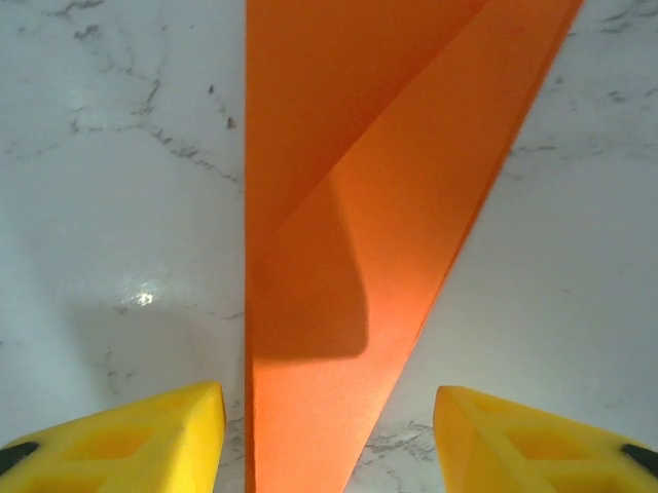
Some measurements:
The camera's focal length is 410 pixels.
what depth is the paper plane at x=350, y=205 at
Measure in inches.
4.2 inches

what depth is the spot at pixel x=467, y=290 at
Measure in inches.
4.3 inches

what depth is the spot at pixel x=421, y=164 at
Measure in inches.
4.1 inches

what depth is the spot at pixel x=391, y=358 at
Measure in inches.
4.3 inches

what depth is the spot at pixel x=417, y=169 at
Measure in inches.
4.1 inches

